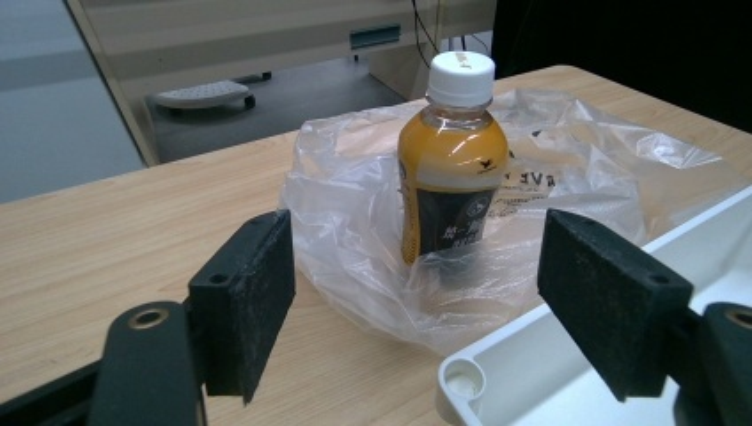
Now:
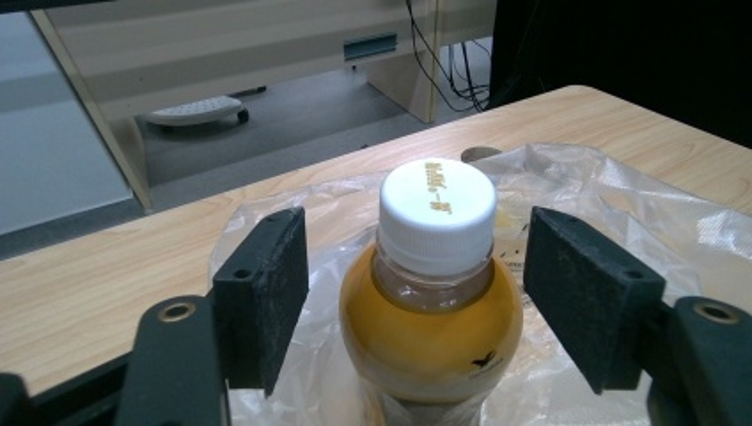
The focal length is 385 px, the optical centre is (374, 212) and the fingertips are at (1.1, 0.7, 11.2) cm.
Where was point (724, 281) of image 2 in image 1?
[657, 183]
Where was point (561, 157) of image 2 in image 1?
[542, 98]
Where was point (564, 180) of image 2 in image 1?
[545, 115]
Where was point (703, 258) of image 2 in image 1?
[642, 169]
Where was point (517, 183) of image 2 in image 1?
[509, 117]
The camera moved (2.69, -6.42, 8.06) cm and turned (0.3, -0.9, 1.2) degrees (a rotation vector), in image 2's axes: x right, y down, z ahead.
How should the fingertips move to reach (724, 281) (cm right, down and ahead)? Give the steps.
In image 1: (657, 183)
Lens distortion: small
With the camera's turn undone = (657, 183) rotated by (-0.3, 0.9, -1.2) degrees = (666, 179)
Parallax in y = 179 - 281 = -102 px
Pixels from centre = 179 - 212 = -33 px
Depth = (focal length · move down - pixels from centre · move ahead) / parallax = (385 · (-6.42) - (-33) · 8.06) / (-102) = (-2471.7 - (-265.98)) / (-102) = -2205.72 / (-102) = 21.6 cm
Right of the camera ≈ 19.8 cm
Down from the camera ≈ 3.9 cm
Offset = (right, down, depth) - fingertips = (19.8, 3.9, 21.6) - (1.1, 0.7, 11.2) = (18.7, 3.2, 10.4) cm
Between the fingers? no
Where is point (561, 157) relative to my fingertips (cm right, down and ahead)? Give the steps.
In image 1: (542, 98)
Lens distortion: small
With the camera's turn undone = (542, 98) rotated by (-0.3, 0.9, -1.2) degrees = (547, 96)
Parallax in y = 96 - 157 = -61 px
Pixels from centre = 96 - 212 = -116 px
Depth = (focal length · move down - pixels from centre · move ahead) / parallax = (385 · (-6.42) - (-116) · 8.06) / (-61) = (-2471.7 - (-934.96)) / (-61) = -1536.74 / (-61) = 25.2 cm
Right of the camera = (x - centre x) · depth / focal length = (561 - 374) · 25.2 / 385 = 12.2 cm
Down from the camera = (y - centre y) · depth / focal length = (157 - 212) · 25.2 / 385 = -3.6 cm
Offset = (right, down, depth) - fingertips = (12.2, -3.6, 25.2) - (1.1, 0.7, 11.2) = (11.1, -4.3, 14.0) cm
Between the fingers? no
